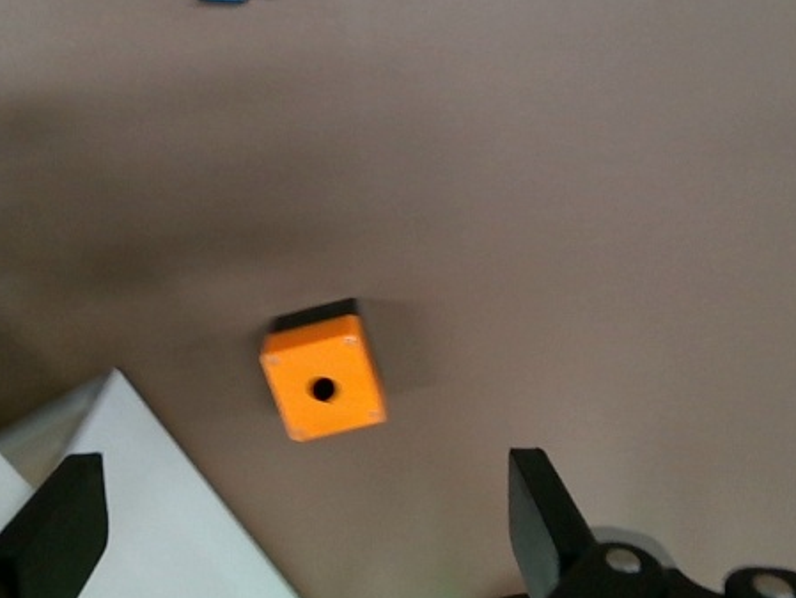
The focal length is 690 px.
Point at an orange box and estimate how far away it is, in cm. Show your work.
Position in the image: (316, 359)
Edges: (302, 310), (337, 431)
Size in pixels = sqrt((337 - 302)^2 + (431 - 310)^2) = 126 px
Physical size ≈ 10.0 cm
Depth = focal length * physical size / size in pixels = 690 * 10.0 / 126 = 54.8 cm
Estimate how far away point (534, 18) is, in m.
0.485
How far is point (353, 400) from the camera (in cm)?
51.7
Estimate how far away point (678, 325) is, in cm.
56.1
